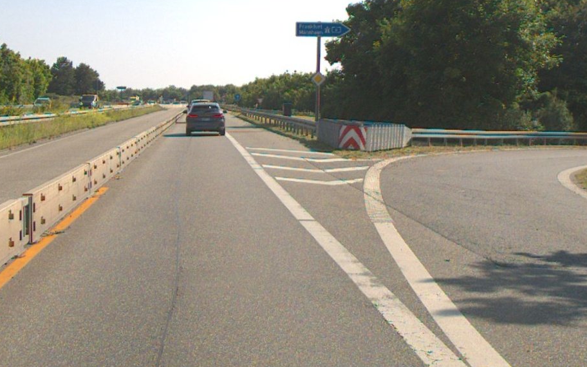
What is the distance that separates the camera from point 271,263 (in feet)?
33.8

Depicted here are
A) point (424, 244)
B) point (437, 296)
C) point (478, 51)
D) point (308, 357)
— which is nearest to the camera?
point (308, 357)

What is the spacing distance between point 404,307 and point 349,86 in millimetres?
56502

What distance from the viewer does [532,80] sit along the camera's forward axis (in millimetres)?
63228

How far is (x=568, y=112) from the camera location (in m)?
68.9

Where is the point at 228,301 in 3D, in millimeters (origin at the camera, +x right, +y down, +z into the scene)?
(-512, 883, 8267)

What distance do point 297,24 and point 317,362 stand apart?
5127 cm

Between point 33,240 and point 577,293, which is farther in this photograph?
point 33,240

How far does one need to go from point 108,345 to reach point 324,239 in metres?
5.67

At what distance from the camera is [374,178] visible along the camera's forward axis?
22417mm

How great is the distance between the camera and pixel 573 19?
70.7m

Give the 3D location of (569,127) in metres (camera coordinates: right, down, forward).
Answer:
(17.01, -3.37, 65.38)

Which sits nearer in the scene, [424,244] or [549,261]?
[549,261]

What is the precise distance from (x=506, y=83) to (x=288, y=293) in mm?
52599

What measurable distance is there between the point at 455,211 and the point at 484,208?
3.07ft

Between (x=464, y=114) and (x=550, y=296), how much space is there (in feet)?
162

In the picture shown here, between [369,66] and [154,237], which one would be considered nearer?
[154,237]

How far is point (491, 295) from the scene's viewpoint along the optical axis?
8.88m

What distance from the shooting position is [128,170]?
23.6 metres

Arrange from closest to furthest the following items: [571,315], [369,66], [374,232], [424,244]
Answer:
[571,315] < [424,244] < [374,232] < [369,66]

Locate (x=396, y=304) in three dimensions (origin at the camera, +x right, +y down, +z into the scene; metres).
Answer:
(0.80, 0.90, 8.32)

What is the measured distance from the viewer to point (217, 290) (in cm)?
868

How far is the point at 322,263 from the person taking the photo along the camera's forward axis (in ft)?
33.5
